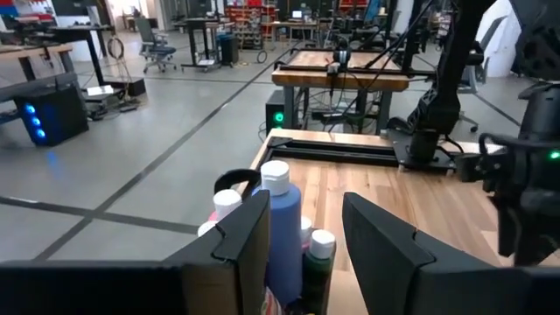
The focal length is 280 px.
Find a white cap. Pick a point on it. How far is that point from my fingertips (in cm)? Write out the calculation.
Where the fingertips would meet: at (308, 209), depth ≈ 11.0 cm
White cap: at (275, 169), depth ≈ 27.5 cm
Forward = object depth - fingertip depth = 27.5 - 11.0 = 16.5 cm
Right of the fingertips ≈ -1.6 cm
Down from the fingertips ≈ -1.0 cm
Straight-line distance = √(forward² + right² + down²) = √(16.5² + (-1.6)² + (-1.0)²) = 16.6 cm
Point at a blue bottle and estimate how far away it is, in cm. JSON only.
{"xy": [284, 252], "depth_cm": 29.5}
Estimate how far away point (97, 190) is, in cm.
207.4
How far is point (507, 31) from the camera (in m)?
4.141
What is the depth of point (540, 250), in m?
0.301
